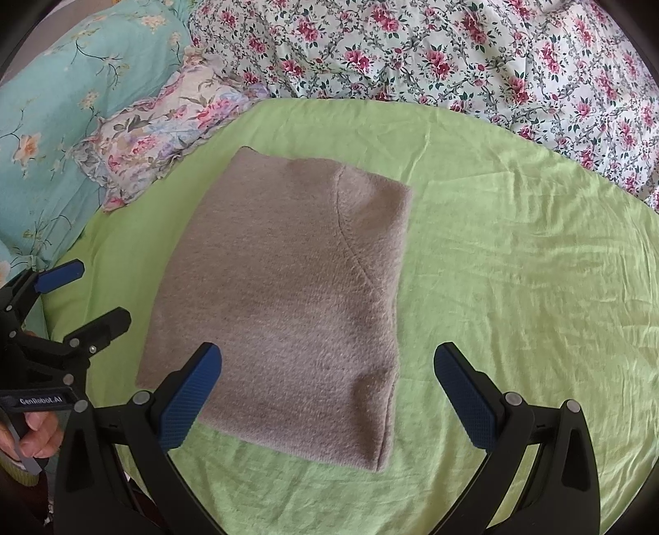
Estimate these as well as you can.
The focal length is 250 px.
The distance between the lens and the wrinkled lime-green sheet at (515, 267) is 228mm.
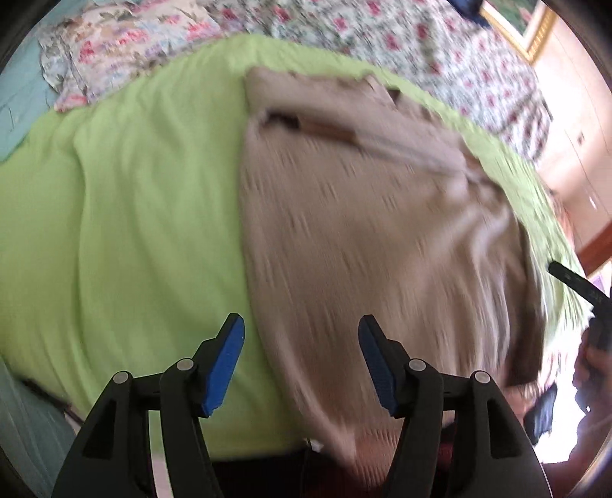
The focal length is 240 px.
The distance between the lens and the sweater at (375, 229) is 192mm.
